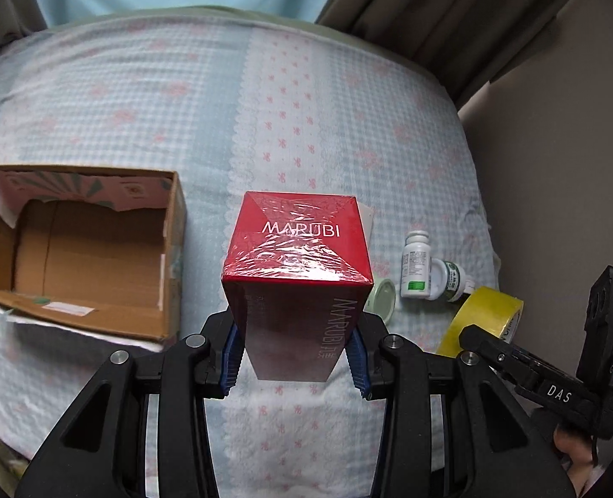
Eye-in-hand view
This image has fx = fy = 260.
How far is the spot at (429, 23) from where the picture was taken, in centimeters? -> About 49.6 centimeters.
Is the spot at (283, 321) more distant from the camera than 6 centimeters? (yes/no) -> Yes.
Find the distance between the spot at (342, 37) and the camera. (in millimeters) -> About 511 millimeters.
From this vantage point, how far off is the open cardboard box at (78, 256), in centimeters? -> About 25.9 centimeters.
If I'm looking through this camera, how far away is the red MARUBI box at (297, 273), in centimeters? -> About 7.1 centimeters.
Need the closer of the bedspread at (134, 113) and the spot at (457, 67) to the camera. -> The bedspread at (134, 113).
